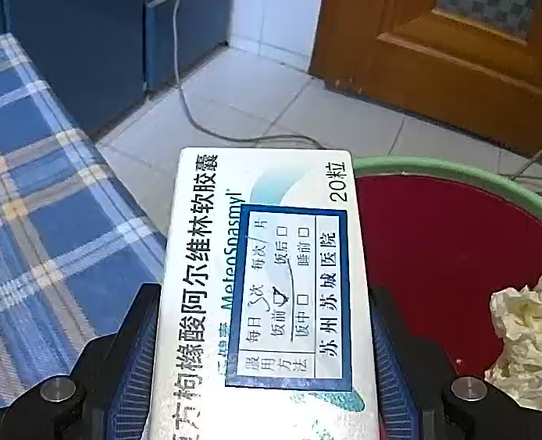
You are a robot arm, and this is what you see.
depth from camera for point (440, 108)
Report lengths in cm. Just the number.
122.7
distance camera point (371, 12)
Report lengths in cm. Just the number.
111.9
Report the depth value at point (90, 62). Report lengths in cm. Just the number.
91.6
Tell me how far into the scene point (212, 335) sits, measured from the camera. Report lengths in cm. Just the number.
10.2
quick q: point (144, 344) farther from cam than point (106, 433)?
yep
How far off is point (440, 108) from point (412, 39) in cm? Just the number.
21.1
